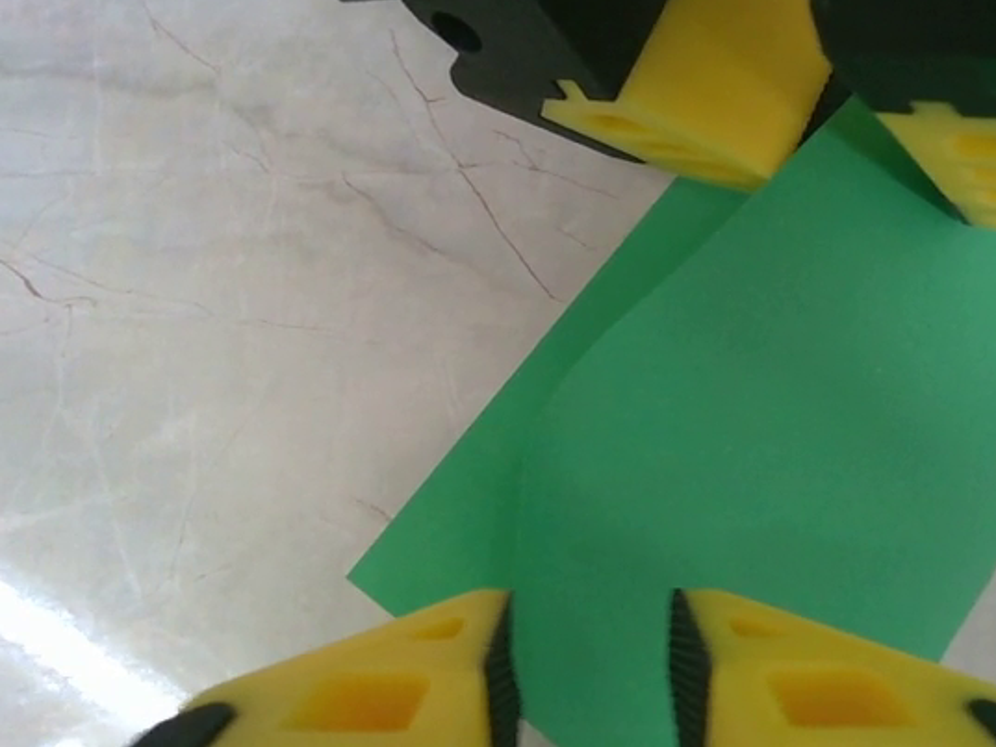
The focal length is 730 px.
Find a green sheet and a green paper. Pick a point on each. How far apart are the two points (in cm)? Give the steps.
Green sheet: at (822, 425), depth ~ 12.5 cm
Green paper: at (447, 545), depth ~ 12.5 cm
Offset across the image ~ 6.8 cm
Depth offset = 12.5 - 12.5 = 0.0 cm
Total distance = sqrt(offset across the image**2 + depth offset**2) = sqrt(6.8**2 + 0.0**2) = 6.8 cm
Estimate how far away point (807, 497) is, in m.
0.126
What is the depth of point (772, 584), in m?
0.125
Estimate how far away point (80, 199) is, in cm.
12.8
